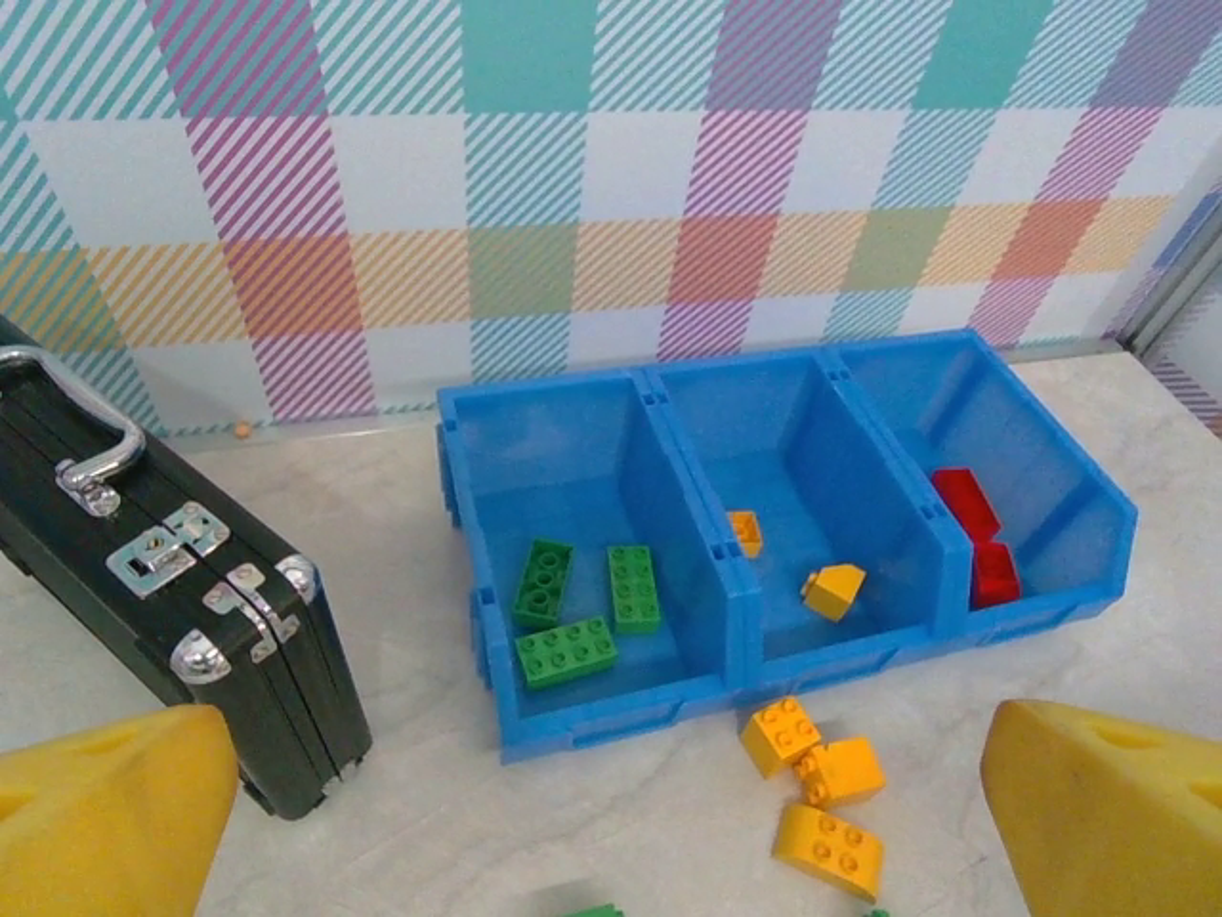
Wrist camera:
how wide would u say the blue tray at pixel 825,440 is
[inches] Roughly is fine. 10 inches
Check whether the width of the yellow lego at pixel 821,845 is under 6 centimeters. yep
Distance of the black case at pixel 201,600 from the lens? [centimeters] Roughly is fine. 29 centimeters
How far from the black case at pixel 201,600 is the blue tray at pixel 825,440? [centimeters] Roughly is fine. 46 centimeters
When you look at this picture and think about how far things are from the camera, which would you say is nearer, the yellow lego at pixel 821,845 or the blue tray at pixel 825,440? the yellow lego
